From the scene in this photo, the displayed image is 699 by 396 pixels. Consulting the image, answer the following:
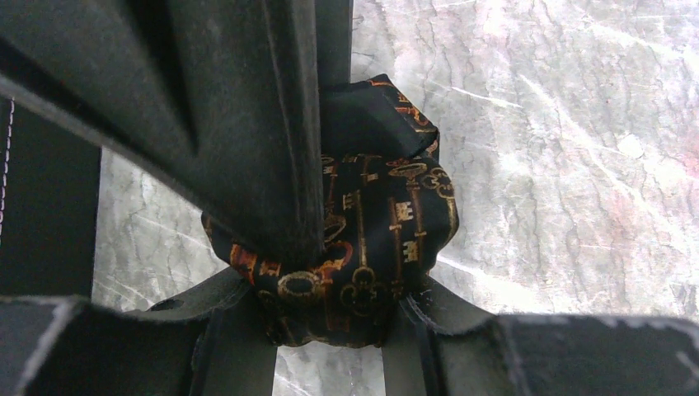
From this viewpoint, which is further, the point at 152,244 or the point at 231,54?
the point at 152,244

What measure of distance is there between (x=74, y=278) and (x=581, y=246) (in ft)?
0.742

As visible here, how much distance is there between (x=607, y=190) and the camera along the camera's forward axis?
0.498 feet

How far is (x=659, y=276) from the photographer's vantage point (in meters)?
0.145

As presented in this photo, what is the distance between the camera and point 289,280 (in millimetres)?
91

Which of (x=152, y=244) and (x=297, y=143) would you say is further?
(x=152, y=244)

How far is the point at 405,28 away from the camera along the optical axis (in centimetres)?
17.2

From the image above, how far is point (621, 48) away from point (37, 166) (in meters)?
0.259

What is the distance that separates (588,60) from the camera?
0.160m

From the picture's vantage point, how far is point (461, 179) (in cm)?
15.9

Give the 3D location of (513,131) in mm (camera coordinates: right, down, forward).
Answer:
(74, -31, 159)

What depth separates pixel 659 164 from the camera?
5.94 inches

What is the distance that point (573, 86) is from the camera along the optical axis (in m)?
0.159

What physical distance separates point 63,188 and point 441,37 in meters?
0.188

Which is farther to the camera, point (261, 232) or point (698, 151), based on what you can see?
point (698, 151)

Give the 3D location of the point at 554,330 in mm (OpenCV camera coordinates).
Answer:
(19, 12, 33)

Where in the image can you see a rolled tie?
(374, 235)

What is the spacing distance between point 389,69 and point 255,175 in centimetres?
12.3
